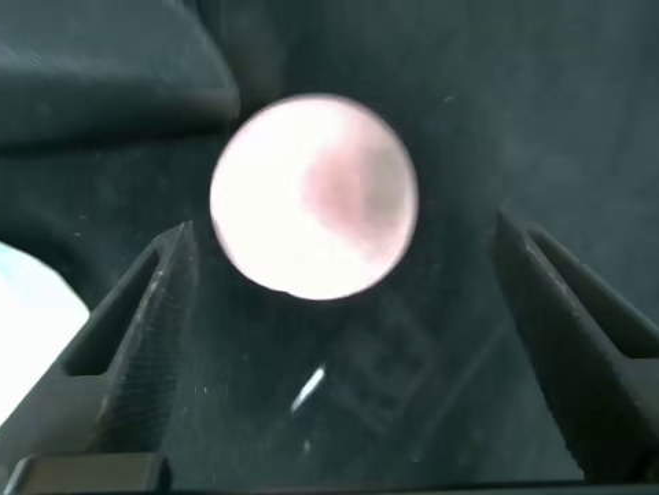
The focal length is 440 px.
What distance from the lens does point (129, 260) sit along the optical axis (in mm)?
146

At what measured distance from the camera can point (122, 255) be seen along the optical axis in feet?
0.475

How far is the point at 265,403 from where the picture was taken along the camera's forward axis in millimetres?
170

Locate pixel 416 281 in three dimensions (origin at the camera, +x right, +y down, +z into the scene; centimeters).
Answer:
(3.8, 1.5, 19.7)

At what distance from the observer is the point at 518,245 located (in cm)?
11.7

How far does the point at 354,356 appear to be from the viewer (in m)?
0.186

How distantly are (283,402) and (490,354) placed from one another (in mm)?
106

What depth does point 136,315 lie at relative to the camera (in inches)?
3.41

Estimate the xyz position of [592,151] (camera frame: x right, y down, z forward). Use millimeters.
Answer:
(138, -50, 239)

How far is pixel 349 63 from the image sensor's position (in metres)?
0.176

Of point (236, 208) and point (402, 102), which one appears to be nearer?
point (236, 208)

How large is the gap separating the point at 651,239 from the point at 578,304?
21.8cm

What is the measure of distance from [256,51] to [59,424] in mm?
137

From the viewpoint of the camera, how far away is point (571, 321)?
0.094m

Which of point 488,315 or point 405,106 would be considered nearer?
point 405,106

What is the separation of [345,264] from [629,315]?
7.3 centimetres

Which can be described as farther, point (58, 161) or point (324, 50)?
point (324, 50)

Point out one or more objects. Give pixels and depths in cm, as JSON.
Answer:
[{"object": "table", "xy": [591, 124], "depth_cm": 23.7}, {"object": "pinkish bun", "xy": [315, 195], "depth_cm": 12.9}]
